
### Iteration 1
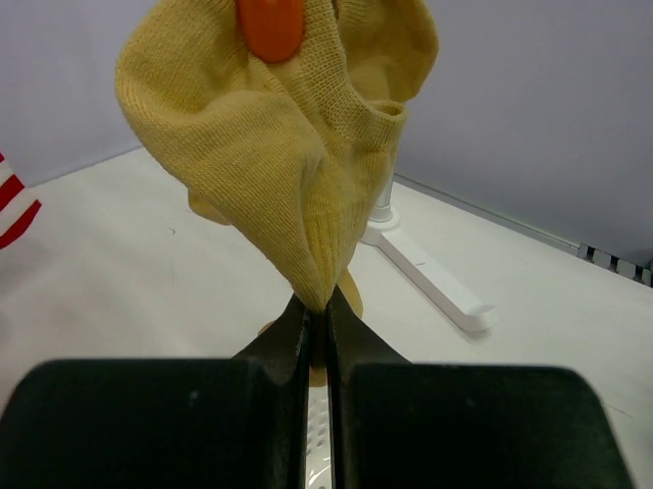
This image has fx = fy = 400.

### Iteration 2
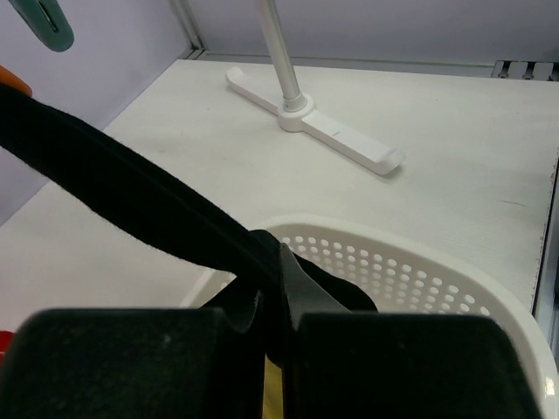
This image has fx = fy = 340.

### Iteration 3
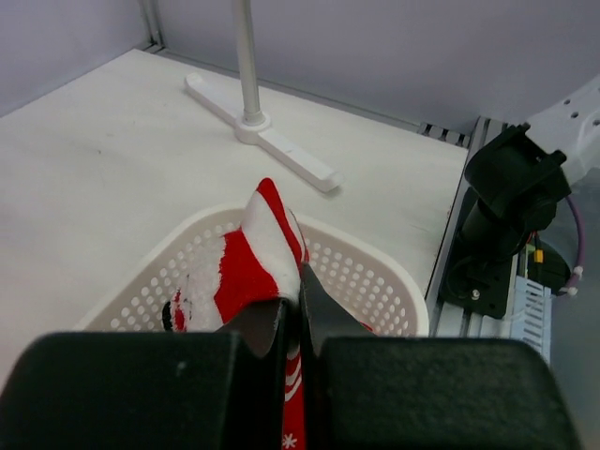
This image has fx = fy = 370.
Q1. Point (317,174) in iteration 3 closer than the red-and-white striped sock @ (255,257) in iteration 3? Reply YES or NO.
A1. NO.

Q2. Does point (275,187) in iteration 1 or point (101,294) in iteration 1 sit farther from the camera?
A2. point (101,294) in iteration 1

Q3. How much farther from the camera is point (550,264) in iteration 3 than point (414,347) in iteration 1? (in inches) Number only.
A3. 2.8

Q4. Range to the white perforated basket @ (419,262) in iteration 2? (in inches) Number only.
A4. 9.8

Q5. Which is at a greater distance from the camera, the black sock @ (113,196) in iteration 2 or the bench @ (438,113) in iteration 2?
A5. bench

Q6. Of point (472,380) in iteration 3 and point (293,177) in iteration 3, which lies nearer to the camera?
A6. point (472,380) in iteration 3

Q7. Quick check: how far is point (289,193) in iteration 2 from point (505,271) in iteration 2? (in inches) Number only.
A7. 9.5

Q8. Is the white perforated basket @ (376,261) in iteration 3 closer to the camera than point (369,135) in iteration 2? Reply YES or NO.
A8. YES.

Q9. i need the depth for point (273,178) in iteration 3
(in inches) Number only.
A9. 20.6

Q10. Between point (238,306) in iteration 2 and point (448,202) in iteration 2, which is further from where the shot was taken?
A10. point (448,202) in iteration 2

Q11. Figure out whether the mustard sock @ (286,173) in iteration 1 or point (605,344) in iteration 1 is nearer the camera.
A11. mustard sock @ (286,173) in iteration 1

